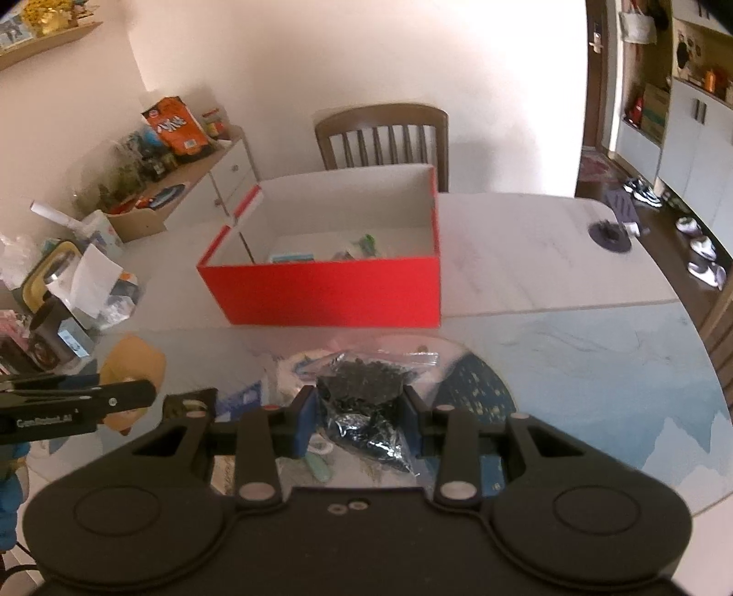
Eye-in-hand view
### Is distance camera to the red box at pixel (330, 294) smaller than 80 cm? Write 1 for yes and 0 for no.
1

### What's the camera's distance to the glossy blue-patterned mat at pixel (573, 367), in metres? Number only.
0.320

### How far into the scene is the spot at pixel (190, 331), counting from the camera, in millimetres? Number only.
460

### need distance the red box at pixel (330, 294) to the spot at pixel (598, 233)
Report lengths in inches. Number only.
17.8

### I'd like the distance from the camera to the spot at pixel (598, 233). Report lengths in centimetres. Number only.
45.7

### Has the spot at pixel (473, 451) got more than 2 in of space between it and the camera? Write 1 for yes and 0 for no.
1

